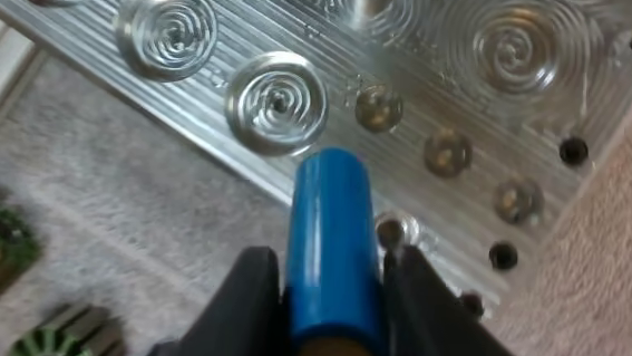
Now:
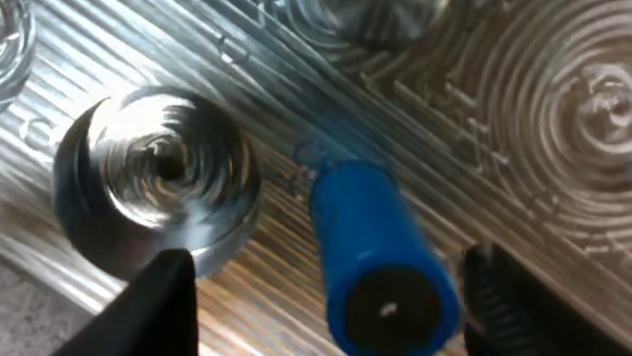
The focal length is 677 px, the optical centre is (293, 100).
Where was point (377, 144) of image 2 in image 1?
[388, 74]
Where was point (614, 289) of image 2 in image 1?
[526, 147]
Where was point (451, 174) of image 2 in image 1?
[428, 87]
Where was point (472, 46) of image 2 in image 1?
[431, 20]
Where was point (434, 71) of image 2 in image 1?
[412, 36]
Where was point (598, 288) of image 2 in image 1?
[516, 147]
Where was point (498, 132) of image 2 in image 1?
[451, 64]
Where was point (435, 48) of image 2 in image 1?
[413, 23]
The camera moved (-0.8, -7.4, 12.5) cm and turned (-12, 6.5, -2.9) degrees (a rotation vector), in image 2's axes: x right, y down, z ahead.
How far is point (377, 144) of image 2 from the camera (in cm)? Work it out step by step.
In image 1: (388, 74)
Lens distortion: small
Without the rotation = (388, 74) rotated by (12, -6.5, 2.9) degrees = (317, -67)
Shift in y = -67 - 144 = -211 px
Pixels from centre = -67 - 100 = -167 px
Depth = (focal length * move down - pixels from centre * move ahead) / shift = (677 * (-7.4) - (-167) * 12.5) / (-211) = (-5009.8 - (-2087.5)) / (-211) = -2922.3 / (-211) = 13.8 cm
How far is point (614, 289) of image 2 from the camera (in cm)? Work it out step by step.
In image 1: (526, 147)
Lens distortion: small
Without the rotation = (526, 147) rotated by (12, -6.5, 2.9) degrees = (445, 15)
Shift in y = 15 - 289 = -274 px
Pixels from centre = 15 - 100 = -85 px
Depth = (focal length * move down - pixels from centre * move ahead) / shift = (677 * (-7.4) - (-85) * 12.5) / (-274) = (-5009.8 - (-1062.5)) / (-274) = -3947.3 / (-274) = 14.4 cm
